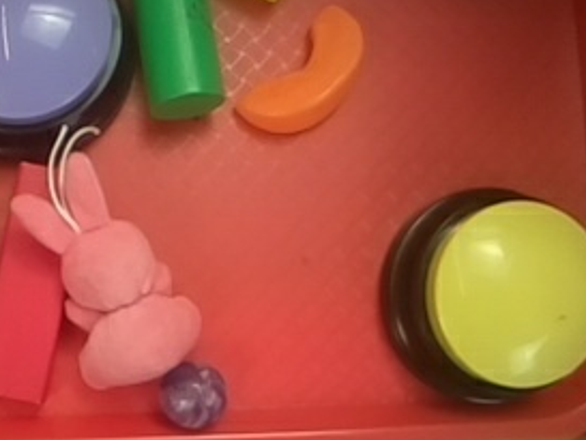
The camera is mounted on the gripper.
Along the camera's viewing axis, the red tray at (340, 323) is 29.8 cm out.
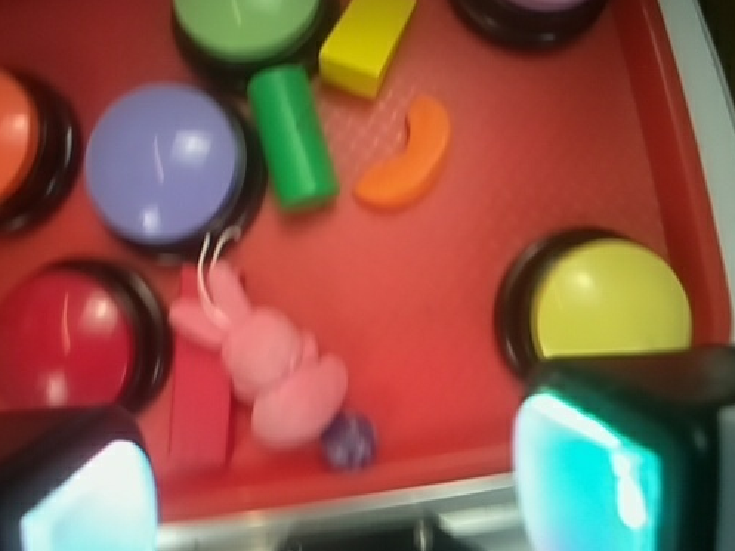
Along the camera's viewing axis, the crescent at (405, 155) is 23.5 cm out.
